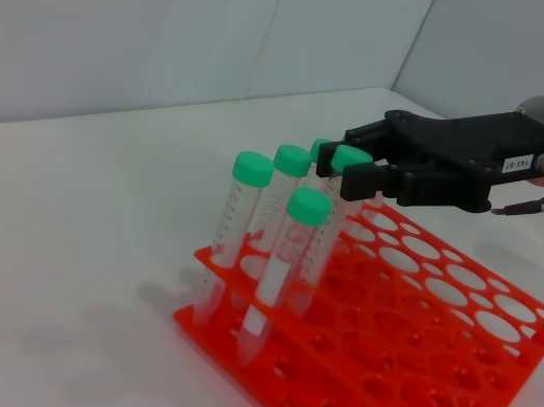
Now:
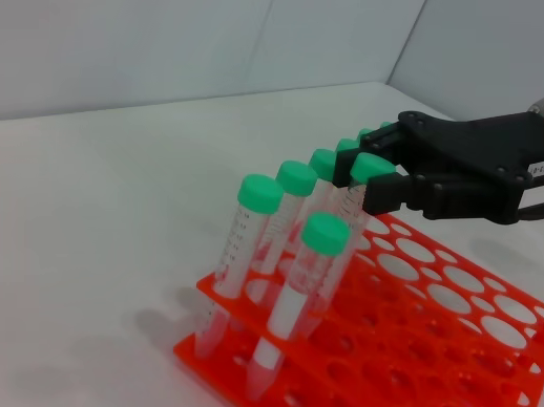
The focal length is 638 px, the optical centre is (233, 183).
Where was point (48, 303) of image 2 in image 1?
[52, 275]
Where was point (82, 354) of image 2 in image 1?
[84, 323]
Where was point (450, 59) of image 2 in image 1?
[454, 66]
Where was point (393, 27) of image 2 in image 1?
[399, 33]
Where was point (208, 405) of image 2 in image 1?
[207, 377]
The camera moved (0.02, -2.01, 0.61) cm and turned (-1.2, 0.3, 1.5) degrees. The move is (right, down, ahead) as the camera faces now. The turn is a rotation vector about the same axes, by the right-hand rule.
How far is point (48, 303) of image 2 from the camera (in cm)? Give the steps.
Match in image 1: (52, 275)
Lens distortion: small
Corrected for the turn = (52, 275) rotated by (1.2, -0.3, -1.5) degrees = (51, 266)
Disparity in y = 266 - 303 = -37 px
Pixels from centre = 266 - 183 = 83 px
Depth = (focal length · move down - pixels from centre · move ahead) / disparity = (638 · (-2.01) - 83 · 0.61) / (-37) = (-1282.38 - 50.63) / (-37) = -1333.01 / (-37) = 36.0 cm
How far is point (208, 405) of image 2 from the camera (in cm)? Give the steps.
Match in image 1: (207, 377)
Lens distortion: small
Corrected for the turn = (207, 377) rotated by (1.2, -0.3, -1.5) degrees = (209, 363)
Disparity in y = 363 - 405 = -42 px
Pixels from centre = 363 - 183 = 180 px
Depth = (focal length · move down - pixels from centre · move ahead) / disparity = (638 · (-2.01) - 180 · 0.61) / (-42) = (-1282.38 - 109.8) / (-42) = -1392.18 / (-42) = 33.1 cm
